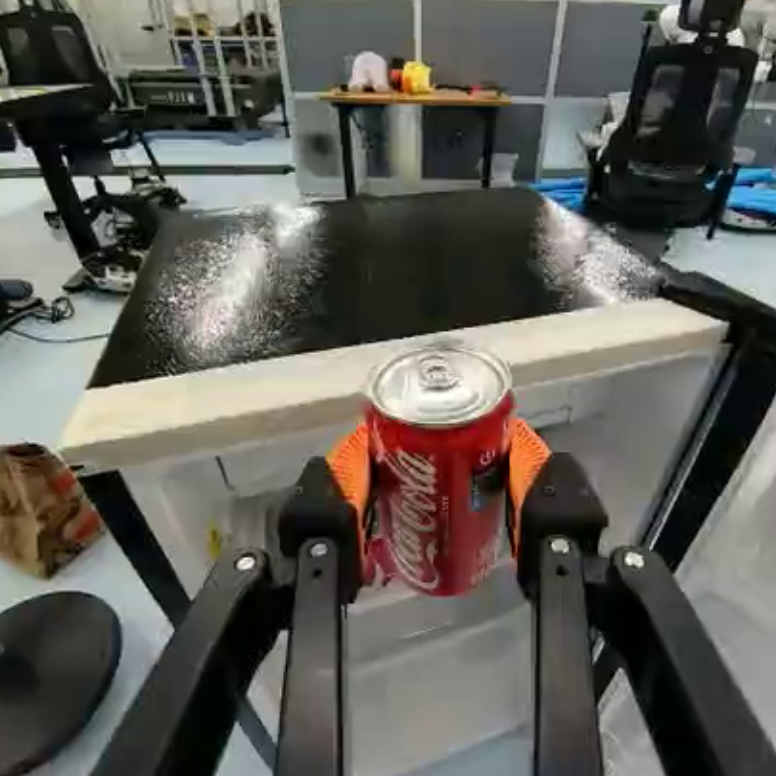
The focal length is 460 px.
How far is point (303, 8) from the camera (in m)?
2.644
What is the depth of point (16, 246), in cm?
250.5
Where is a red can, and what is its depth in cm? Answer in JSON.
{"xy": [439, 499], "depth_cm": 16.8}
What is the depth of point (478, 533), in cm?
18.2
